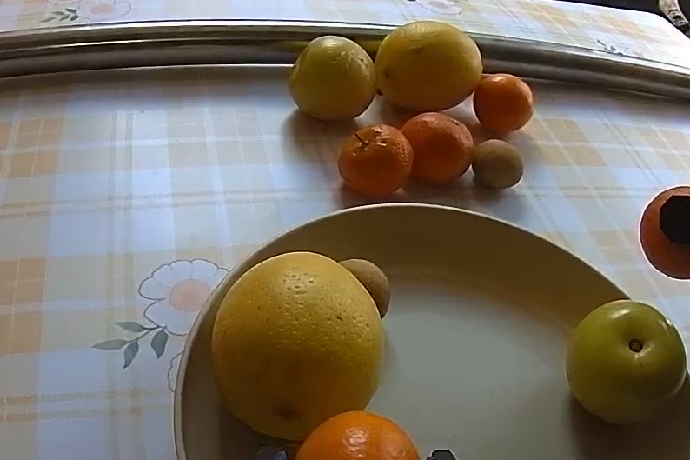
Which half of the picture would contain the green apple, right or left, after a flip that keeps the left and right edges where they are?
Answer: right
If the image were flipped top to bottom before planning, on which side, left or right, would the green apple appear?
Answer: right
